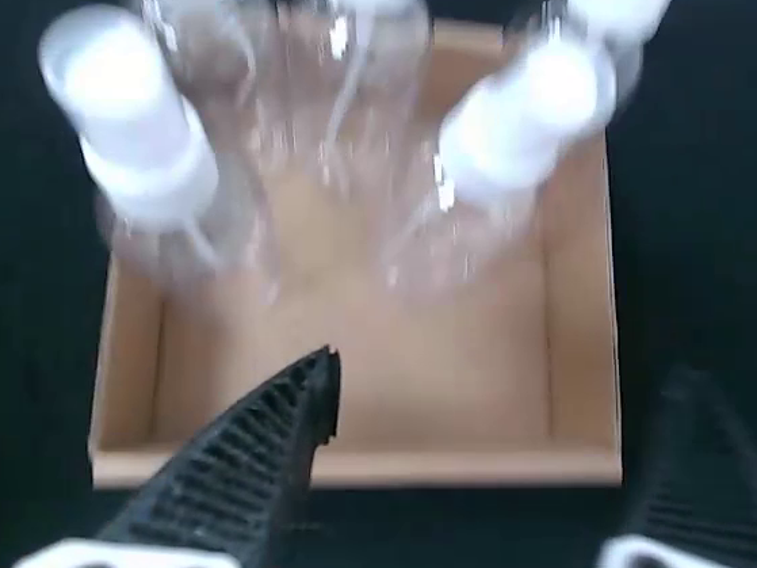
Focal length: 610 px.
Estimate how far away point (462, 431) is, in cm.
22.6
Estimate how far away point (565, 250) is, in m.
0.220
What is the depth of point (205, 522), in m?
0.082
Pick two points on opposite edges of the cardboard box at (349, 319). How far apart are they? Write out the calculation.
True size: about 15.0 cm
Edges: (103, 328), (613, 310)
Apparent size = sqrt((613 - 103)^2 + (328 - 310)^2) = 510 px
